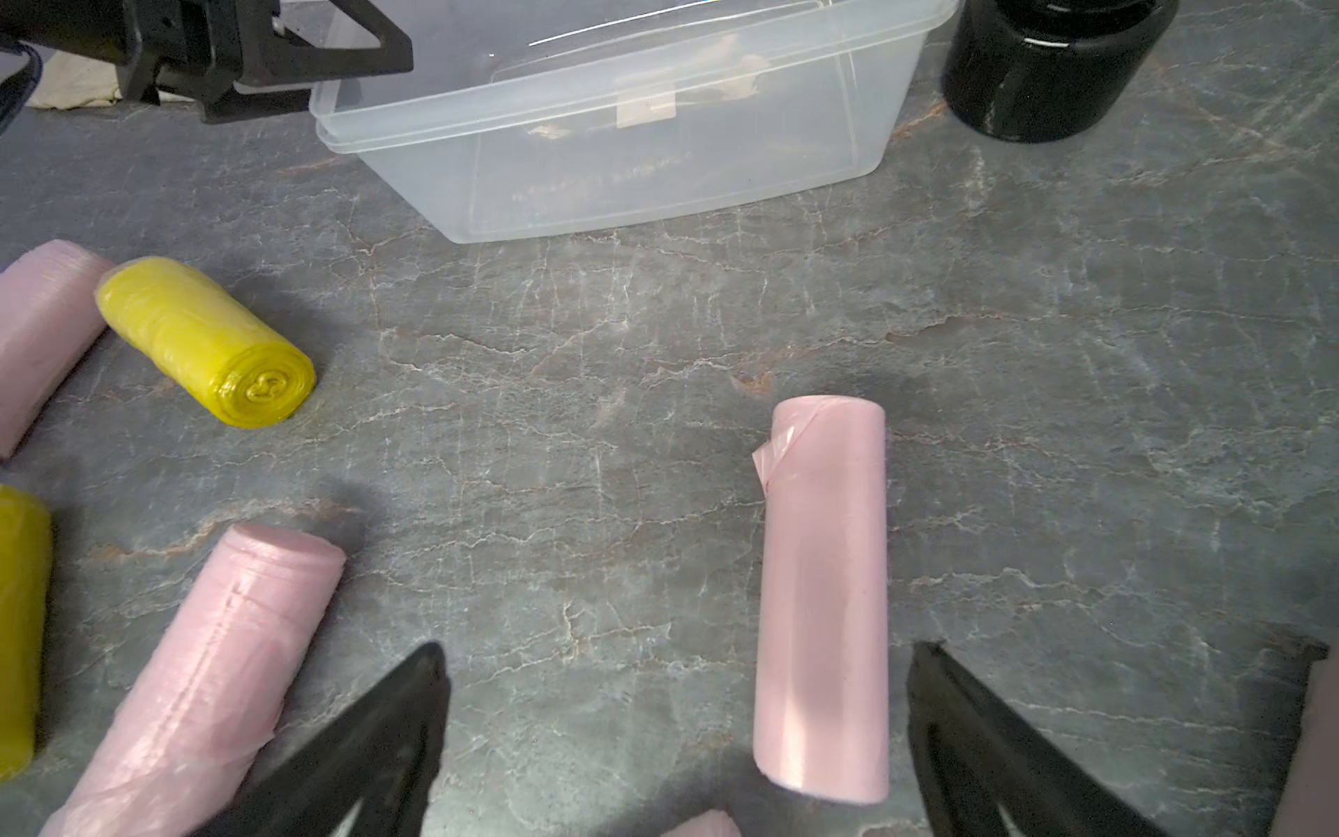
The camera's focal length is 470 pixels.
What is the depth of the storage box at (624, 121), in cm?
22.6
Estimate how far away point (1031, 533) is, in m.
0.195
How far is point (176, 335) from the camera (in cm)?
25.3
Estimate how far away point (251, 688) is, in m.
0.196
